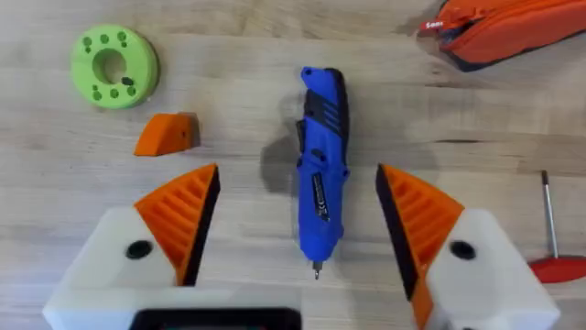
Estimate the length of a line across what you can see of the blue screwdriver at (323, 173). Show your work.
Real size ≈ 20.2 cm
Endpoints: (323, 69), (323, 264)
Apparent size = 264 − 69 = 195 px
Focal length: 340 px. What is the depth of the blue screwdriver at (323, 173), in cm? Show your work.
Distance = focal length × real size / apparent size = 340 × 20.2 / 195 = 35.2 cm
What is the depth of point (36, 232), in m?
0.400
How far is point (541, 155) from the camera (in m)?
0.369
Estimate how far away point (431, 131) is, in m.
0.370
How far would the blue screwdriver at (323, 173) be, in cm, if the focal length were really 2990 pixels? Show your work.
Distance = focal length × real size / apparent size = 2990 × 20.2 / 195 = 309.7 cm
